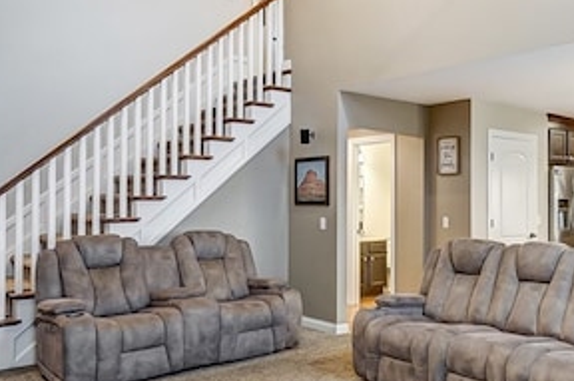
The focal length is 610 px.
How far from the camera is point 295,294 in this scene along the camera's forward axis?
5561 millimetres

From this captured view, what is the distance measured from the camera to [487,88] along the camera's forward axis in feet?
18.7

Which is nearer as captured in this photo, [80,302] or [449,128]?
[80,302]

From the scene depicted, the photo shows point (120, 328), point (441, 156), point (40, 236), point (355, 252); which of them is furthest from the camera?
point (355, 252)

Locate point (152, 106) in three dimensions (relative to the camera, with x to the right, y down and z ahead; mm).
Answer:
(-1180, -768, 6067)

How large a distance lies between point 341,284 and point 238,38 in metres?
2.98

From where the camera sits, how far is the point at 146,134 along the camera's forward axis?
6.58 meters

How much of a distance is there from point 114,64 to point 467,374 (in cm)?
536

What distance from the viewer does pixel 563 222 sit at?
7.17 metres

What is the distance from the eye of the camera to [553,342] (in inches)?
133

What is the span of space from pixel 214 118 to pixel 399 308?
321 centimetres

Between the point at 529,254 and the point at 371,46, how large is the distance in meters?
2.70

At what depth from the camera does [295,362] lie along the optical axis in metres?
5.02

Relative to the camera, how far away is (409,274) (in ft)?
22.7

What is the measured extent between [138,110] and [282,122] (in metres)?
1.50

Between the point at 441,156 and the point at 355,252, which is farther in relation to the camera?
the point at 355,252

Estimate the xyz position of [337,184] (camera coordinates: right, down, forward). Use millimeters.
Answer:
(534, -58, 6100)

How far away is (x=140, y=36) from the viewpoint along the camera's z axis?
7.42 m

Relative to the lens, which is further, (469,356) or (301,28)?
(301,28)

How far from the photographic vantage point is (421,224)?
678 centimetres

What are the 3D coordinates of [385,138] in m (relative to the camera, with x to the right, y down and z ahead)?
(1.19, -0.62, 7.16)

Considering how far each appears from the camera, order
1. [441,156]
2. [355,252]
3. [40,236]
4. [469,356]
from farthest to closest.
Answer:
[355,252] → [441,156] → [40,236] → [469,356]

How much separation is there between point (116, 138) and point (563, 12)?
4.48 meters
